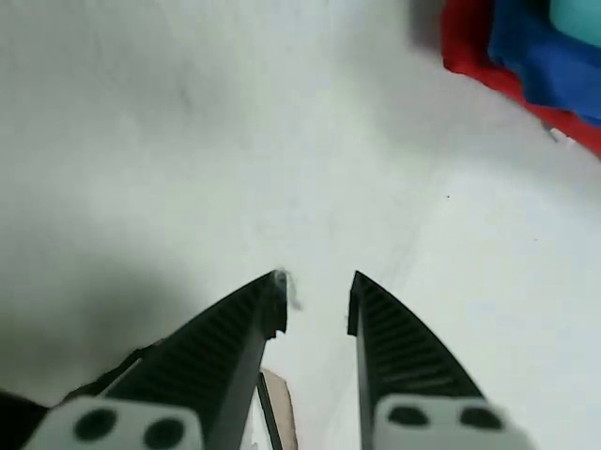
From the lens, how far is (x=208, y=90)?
0.644 ft

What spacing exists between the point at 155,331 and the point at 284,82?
0.141 m

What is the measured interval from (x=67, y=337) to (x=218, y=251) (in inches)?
3.50

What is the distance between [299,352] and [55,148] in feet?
0.510

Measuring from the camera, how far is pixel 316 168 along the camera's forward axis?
0.208 m

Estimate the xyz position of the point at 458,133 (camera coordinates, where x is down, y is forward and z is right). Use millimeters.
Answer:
(-45, 209, 73)

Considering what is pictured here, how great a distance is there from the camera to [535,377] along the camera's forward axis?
0.793 feet

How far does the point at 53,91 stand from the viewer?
0.192 metres

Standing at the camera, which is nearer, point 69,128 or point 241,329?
point 241,329

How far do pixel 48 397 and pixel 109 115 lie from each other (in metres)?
0.150

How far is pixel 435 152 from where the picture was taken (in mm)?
210

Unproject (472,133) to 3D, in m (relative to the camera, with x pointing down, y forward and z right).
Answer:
(-0.045, 0.210, 0.080)

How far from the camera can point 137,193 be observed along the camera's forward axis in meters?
0.204

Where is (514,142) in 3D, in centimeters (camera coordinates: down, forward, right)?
(-4.2, 21.2, 10.2)

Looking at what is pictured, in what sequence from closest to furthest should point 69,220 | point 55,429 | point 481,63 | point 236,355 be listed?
point 55,429, point 236,355, point 481,63, point 69,220

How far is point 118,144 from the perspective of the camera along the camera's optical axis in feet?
0.651

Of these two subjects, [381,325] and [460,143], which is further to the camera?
[460,143]

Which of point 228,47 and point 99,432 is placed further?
point 228,47

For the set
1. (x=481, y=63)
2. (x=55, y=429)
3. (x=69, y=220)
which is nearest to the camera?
(x=55, y=429)

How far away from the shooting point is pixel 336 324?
0.740 ft

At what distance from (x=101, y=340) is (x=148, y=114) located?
0.383 feet

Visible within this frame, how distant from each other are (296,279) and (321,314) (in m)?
0.024

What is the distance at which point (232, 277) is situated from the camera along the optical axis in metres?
0.216
